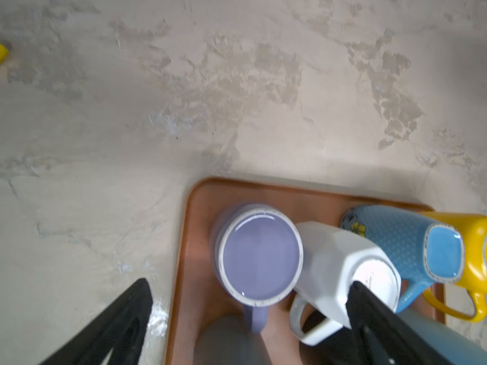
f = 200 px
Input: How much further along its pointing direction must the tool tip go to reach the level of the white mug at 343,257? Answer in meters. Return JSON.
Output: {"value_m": 0.059}
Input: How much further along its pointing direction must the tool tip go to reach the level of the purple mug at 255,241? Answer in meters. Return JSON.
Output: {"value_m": 0.070}
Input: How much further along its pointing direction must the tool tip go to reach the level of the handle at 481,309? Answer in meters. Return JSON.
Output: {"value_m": 0.075}
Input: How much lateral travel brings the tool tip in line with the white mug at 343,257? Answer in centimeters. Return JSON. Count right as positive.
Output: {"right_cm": 7.3}
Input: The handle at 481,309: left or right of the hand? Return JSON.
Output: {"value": "right"}
